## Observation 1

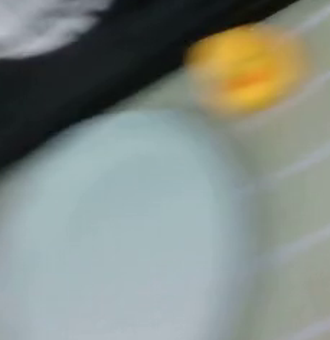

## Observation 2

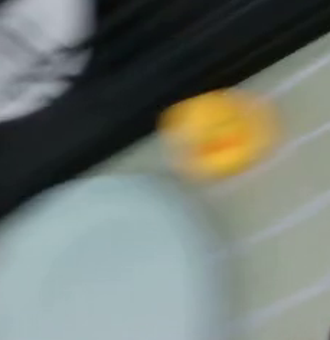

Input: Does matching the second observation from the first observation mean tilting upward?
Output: yes
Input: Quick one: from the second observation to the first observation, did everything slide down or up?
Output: up
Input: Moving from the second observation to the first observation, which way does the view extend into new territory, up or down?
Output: down
